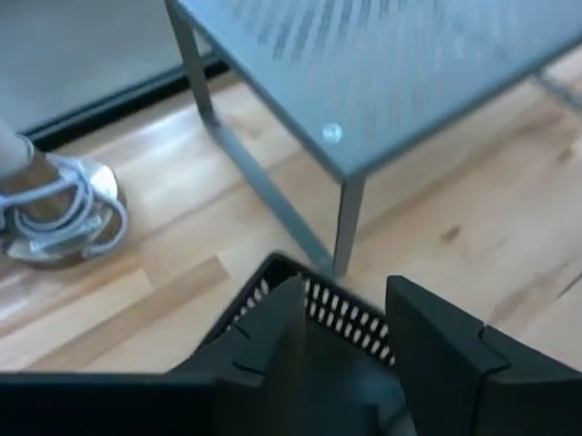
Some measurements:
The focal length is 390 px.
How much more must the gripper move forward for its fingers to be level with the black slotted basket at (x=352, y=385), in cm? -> Roughly 10.8 centimetres
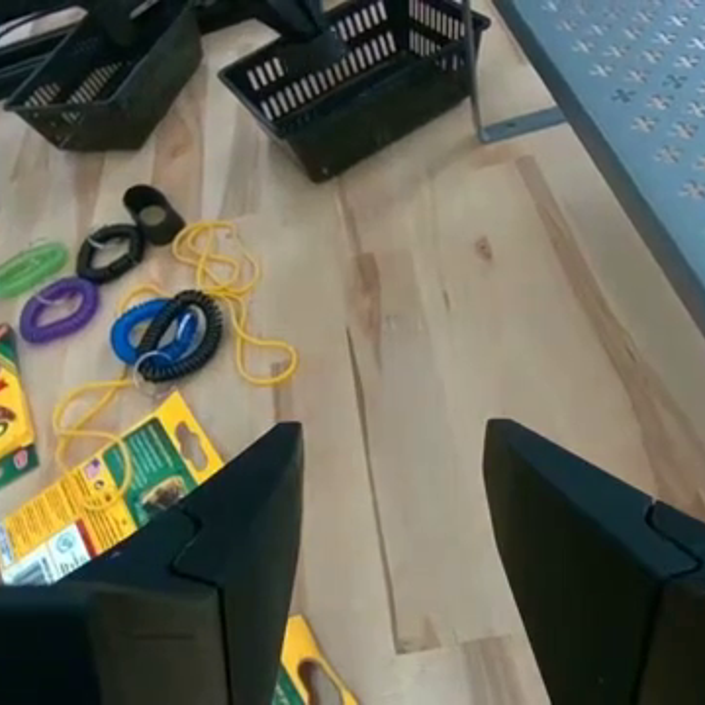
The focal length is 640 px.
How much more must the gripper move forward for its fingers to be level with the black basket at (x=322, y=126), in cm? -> Roughly 31.6 centimetres
